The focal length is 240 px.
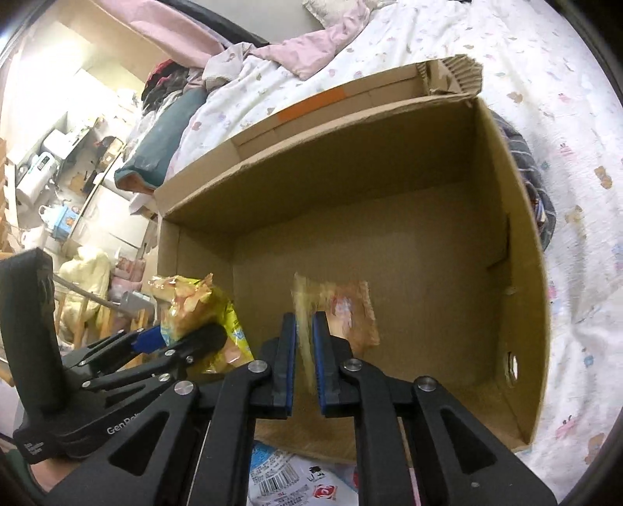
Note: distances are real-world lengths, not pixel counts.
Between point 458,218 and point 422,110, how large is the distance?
0.341 ft

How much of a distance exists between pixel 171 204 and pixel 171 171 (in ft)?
0.79

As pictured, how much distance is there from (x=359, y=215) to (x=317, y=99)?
17.4 centimetres

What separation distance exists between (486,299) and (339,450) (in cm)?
14.9

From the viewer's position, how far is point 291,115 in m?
0.28

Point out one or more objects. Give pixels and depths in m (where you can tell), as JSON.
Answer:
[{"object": "tan snack packet", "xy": [346, 311]}, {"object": "box", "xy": [389, 241], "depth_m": 0.196}, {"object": "dark striped cloth", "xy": [533, 187]}]

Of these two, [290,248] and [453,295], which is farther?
[290,248]

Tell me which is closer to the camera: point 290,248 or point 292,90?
point 290,248

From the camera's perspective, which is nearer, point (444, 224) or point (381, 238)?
point (444, 224)

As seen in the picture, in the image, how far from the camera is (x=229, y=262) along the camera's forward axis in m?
0.29

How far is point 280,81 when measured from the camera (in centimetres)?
51.5

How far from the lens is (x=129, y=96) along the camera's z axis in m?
1.79

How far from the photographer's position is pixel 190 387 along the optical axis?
2.47 inches

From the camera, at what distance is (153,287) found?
0.517 feet

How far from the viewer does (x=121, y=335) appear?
5.92 inches

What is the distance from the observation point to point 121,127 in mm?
1908

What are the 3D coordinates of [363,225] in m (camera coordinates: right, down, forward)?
(0.056, -0.031, 0.211)

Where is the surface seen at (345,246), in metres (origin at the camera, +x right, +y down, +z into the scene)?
(0.040, -0.012, 0.216)
